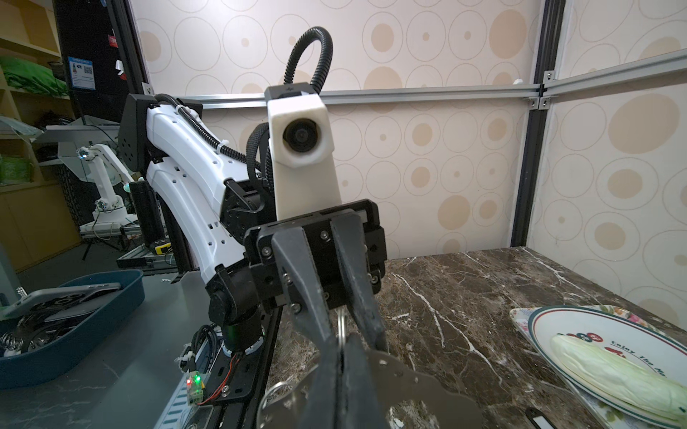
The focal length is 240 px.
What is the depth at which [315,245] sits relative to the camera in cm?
16.8

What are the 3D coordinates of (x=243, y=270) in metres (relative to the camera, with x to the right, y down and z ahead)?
(-0.155, 0.085, 0.373)

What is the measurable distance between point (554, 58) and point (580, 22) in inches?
3.01

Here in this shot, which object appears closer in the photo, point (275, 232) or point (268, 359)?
point (275, 232)

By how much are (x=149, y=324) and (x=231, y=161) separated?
406 mm

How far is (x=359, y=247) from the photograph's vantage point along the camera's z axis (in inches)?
5.58

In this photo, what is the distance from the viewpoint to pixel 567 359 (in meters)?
0.335

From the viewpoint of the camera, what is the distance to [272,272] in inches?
6.91

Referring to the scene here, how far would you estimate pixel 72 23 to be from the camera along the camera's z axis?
567 mm

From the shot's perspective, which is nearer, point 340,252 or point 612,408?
point 340,252

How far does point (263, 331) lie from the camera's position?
16.97 inches

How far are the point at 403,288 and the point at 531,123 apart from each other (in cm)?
58.3

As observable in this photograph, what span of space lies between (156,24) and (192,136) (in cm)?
44.7

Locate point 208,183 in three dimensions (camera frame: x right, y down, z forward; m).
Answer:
(-0.169, -0.033, 0.301)

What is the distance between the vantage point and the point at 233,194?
0.283 m

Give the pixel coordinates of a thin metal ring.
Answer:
(340, 328)

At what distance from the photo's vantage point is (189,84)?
1.939ft

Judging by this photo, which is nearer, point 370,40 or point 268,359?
point 268,359

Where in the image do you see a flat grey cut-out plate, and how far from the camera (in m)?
(427, 382), 0.077 m
